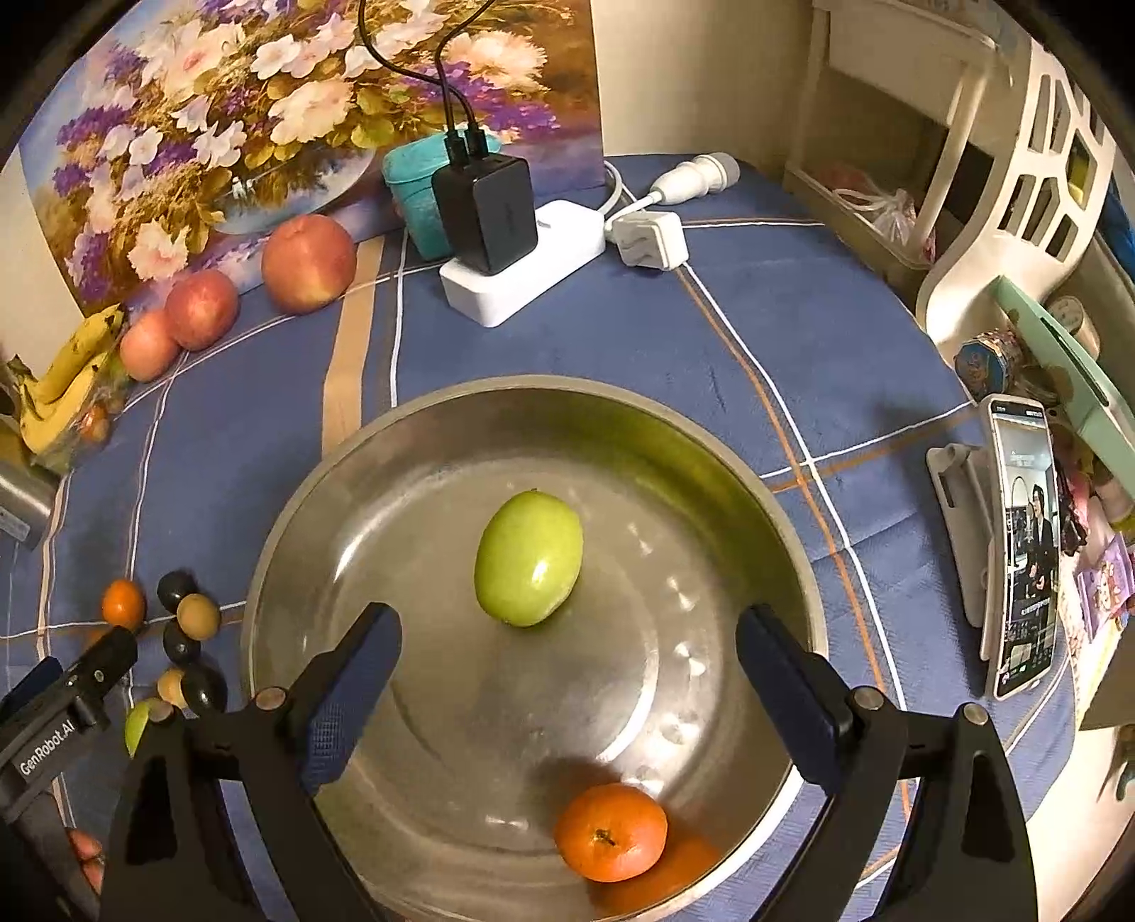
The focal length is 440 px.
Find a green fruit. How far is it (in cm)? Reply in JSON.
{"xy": [530, 555], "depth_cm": 15.0}
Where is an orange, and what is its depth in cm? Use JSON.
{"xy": [612, 830], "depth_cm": 10.9}
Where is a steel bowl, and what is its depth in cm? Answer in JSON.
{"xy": [494, 721], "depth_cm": 15.7}
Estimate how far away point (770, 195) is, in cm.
33.5
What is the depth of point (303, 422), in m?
0.223
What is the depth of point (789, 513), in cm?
18.8
